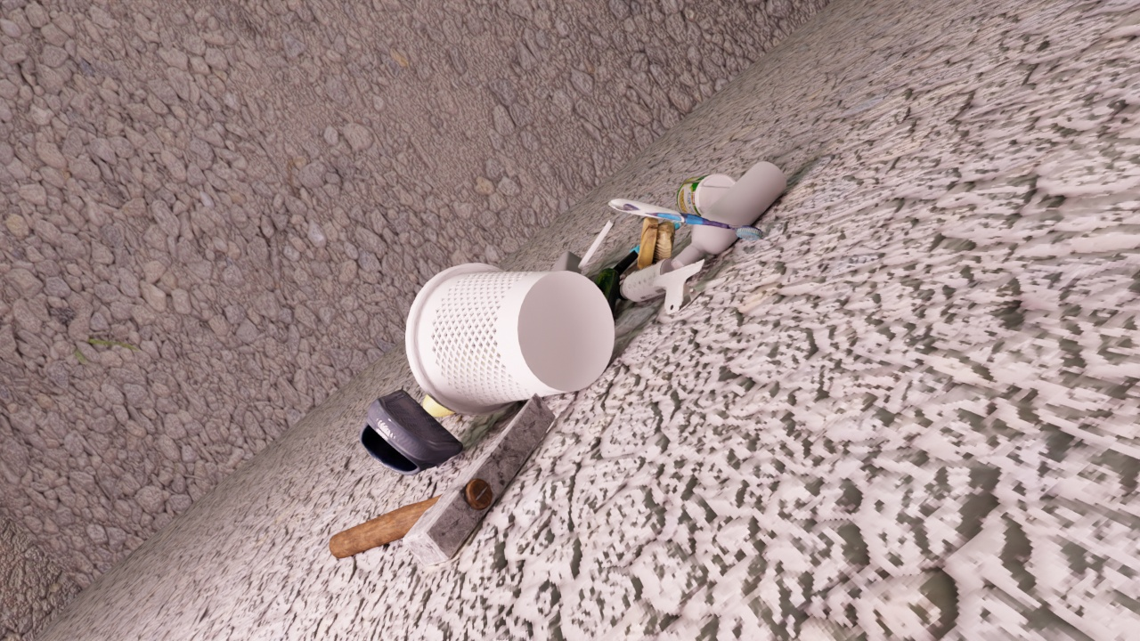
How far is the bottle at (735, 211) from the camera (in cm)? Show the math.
Edges: (671, 267), (776, 166)
Actual span across the line of sight ≈ 18.3 cm
Span in the image = √((776 - 671)² + (267 - 166)²) = 146 px
Focal length ≈ 820 px
Depth = focal length · actual span / span in the image = 820 · 18.3 / 146 = 102.8 cm
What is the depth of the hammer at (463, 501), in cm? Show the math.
Edges: (338, 558), (551, 412)
Actual span across the line of sight ≈ 28.5 cm
Span in the image = √((551 - 338)² + (558 - 412)²) = 258 px
Depth = focal length · actual span / span in the image = 820 · 28.5 / 258 = 90.6 cm
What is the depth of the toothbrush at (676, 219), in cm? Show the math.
Edges: (609, 202), (763, 236)
Actual span across the line of sight ≈ 18.8 cm
Span in the image = √((763 - 609)² + (236 - 202)²) = 158 px
Depth = focal length · actual span / span in the image = 820 · 18.8 / 158 = 97.6 cm
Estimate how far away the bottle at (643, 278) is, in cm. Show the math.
Edges: (620, 290), (674, 269)
Actual span across the line of sight ≈ 7.5 cm
Span in the image = √((674 - 620)² + (290 - 269)²) = 58 px
Depth = focal length · actual span / span in the image = 820 · 7.5 / 58 = 106.0 cm
